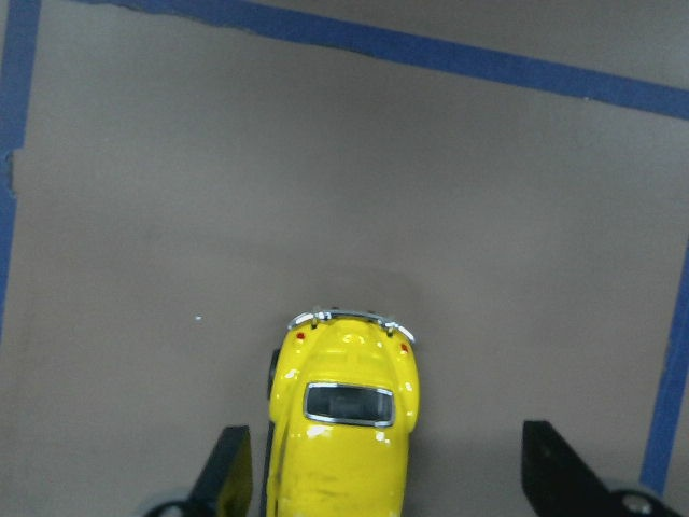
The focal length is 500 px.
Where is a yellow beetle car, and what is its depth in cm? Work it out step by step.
Position in the image: (342, 382)
Endpoints: (269, 411), (415, 418)
Size in the image = √((415 − 269)² + (418 − 411)²) = 146 px
Physical size ≈ 4.6 cm
Distance from the camera = focal length × physical size ÷ size in the image = 500 × 4.6 ÷ 146 = 15.8 cm
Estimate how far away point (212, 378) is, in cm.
17.1
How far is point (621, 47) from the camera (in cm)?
17.0
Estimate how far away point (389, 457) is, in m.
0.146
